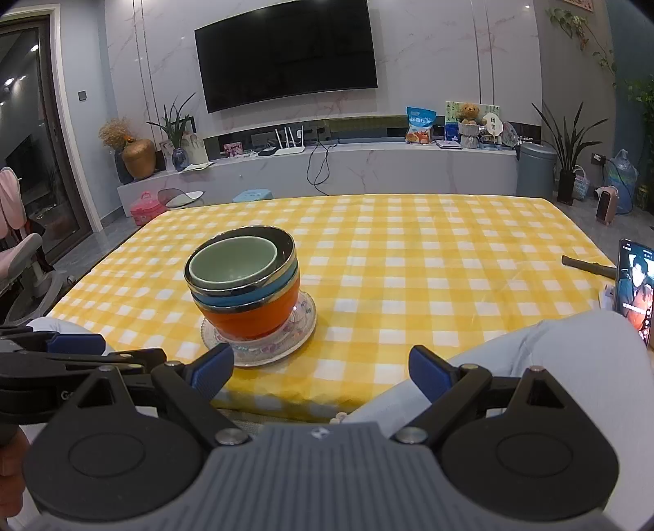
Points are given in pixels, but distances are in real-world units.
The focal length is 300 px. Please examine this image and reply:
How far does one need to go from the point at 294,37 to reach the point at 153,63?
4.086ft

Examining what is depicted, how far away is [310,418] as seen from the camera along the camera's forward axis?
0.982 feet

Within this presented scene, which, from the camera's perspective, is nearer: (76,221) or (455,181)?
(455,181)

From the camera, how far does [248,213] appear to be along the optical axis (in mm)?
741

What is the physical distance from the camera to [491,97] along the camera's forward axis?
5.048 ft

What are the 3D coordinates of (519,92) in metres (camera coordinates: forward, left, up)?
(1.452, -1.316, 1.220)

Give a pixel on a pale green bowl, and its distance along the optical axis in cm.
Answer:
(231,262), 33.3 cm

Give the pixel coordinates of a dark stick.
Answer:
(590,266)

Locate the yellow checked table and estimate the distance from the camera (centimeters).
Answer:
(429, 266), 46.0 centimeters

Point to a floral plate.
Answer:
(303,327)

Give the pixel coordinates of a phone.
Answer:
(636, 286)

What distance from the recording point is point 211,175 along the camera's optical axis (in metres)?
1.989

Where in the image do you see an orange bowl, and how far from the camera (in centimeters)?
[254, 319], 30.3 centimeters

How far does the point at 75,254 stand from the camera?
1884mm

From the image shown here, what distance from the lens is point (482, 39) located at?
131.8 centimetres

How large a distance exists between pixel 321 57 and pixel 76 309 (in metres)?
1.868

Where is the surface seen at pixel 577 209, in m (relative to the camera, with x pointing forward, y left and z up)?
(1.475, -1.703, 0.434)

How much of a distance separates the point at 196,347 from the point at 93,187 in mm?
2707

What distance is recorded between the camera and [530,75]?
1.354 metres

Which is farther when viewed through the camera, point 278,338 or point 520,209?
point 520,209

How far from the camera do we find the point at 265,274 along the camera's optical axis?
0.293m

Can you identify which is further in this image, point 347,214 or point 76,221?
point 76,221

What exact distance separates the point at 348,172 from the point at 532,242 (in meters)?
1.474
